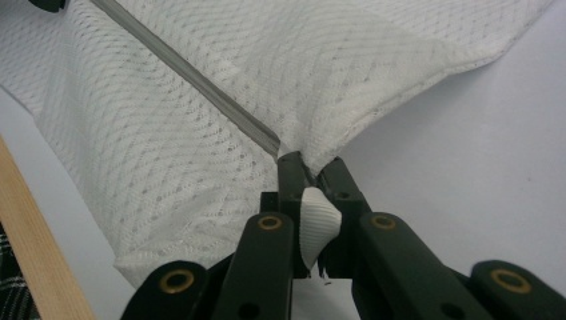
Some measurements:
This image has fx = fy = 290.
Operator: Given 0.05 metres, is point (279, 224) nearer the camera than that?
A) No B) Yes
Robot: A) No
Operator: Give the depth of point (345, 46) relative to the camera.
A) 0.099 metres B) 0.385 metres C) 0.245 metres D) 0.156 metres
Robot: D) 0.156 metres
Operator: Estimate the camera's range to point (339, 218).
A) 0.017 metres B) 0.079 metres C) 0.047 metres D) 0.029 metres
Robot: B) 0.079 metres
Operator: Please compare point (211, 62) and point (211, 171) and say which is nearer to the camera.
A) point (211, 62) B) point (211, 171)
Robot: B) point (211, 171)
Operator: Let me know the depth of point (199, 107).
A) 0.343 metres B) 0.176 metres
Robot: B) 0.176 metres
